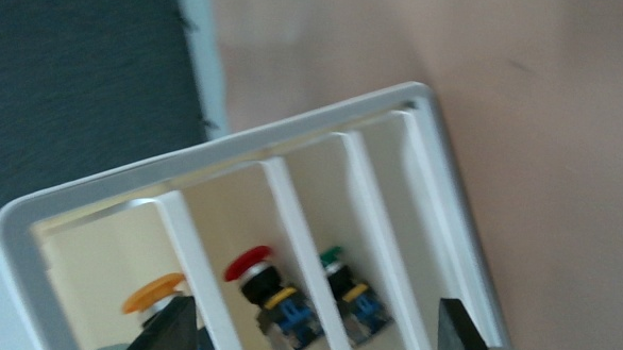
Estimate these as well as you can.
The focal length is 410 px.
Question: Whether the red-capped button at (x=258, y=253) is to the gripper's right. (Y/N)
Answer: N

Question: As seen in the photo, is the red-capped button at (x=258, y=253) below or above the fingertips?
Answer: above

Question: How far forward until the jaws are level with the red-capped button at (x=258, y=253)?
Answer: approx. 5.2 inches

